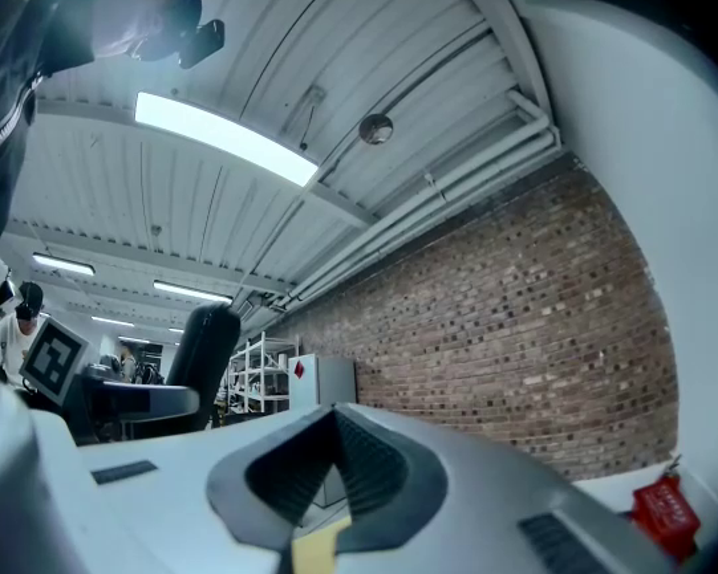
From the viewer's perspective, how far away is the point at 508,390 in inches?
43.94

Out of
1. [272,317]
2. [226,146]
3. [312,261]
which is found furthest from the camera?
[272,317]

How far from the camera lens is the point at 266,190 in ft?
5.424

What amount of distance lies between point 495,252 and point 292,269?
2.576 m

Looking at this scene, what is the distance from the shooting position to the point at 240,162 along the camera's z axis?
3.908ft

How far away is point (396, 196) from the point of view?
1.964 meters

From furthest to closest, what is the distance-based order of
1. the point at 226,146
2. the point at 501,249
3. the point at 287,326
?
the point at 287,326 > the point at 501,249 > the point at 226,146

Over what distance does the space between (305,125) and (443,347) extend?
6.540ft

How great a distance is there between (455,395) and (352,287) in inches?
65.68

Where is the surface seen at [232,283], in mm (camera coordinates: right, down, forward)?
(-1845, -84, 2615)

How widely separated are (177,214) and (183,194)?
322mm

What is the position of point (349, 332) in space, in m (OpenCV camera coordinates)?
(-0.107, 0.544, 2.369)

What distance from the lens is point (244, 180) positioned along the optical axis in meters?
1.516

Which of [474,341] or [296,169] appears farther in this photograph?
[474,341]

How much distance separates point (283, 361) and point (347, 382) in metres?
1.429

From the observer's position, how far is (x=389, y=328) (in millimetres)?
1981

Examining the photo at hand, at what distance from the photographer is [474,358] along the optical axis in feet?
4.449

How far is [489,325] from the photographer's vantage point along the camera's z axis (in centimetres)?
135.1

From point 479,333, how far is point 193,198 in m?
2.779

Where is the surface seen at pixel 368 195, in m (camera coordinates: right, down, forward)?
(0.102, -0.907, 1.920)

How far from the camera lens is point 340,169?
5.310 feet

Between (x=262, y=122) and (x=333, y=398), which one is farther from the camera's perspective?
(x=333, y=398)

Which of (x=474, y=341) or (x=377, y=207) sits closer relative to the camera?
(x=474, y=341)
